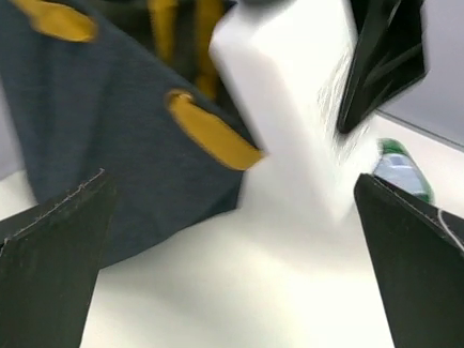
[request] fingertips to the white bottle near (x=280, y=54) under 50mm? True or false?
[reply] false
